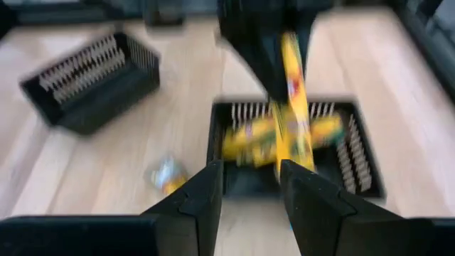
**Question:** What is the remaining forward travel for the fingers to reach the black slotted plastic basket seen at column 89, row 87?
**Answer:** 25.5 centimeters.

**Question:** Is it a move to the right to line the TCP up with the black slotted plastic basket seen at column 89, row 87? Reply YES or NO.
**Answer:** NO.

